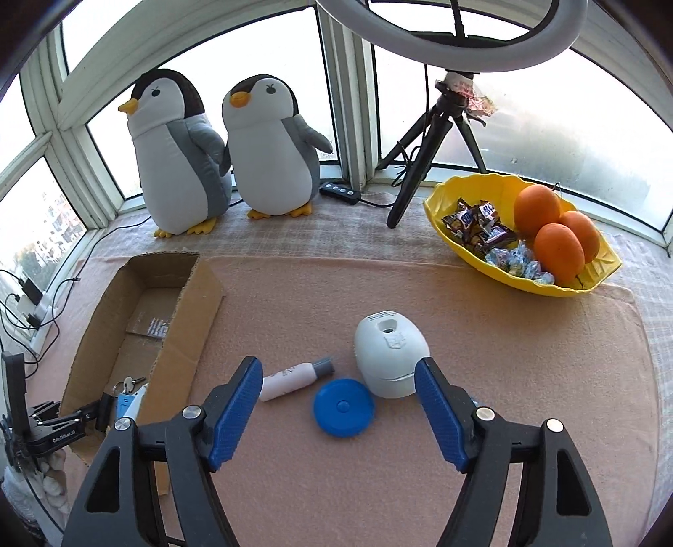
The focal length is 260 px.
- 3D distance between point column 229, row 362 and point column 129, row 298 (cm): 20.4
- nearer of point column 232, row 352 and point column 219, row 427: point column 219, row 427
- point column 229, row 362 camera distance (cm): 24.1
